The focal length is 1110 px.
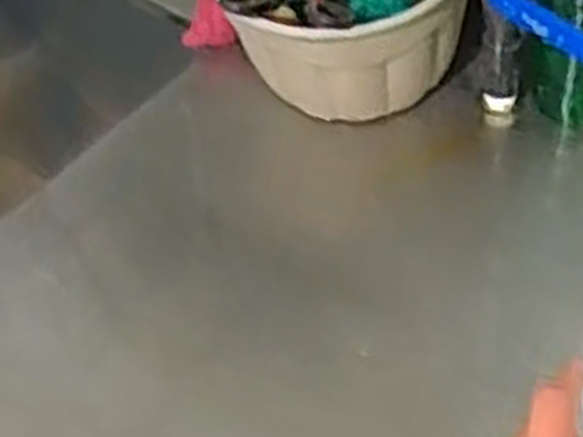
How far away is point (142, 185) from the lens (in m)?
0.744

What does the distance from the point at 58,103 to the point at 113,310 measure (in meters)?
0.593

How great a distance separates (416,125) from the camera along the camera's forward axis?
2.438 feet

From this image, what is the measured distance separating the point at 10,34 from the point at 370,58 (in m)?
0.711

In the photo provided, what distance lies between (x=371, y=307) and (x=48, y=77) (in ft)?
2.178

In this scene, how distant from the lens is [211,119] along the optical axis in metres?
0.759

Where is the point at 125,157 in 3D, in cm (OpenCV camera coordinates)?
(-11.0, -4.0, 75.9)

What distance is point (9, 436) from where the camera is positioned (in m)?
0.669

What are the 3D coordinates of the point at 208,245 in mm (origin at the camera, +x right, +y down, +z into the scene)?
(-52, 17, 721)

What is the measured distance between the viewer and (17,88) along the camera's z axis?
4.256ft

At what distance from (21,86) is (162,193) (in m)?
0.605

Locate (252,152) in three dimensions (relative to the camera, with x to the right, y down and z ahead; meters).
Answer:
(-0.025, -0.044, 0.744)

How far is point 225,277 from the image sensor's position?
0.711 meters

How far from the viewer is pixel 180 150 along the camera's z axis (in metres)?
0.756

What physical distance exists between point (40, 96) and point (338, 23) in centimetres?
66.7

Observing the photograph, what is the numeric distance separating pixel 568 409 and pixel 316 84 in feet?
1.186

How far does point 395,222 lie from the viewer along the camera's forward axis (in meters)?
0.728

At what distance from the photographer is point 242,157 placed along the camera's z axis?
0.743 m

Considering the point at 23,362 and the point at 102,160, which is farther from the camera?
the point at 102,160

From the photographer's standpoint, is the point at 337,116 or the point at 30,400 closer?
the point at 30,400
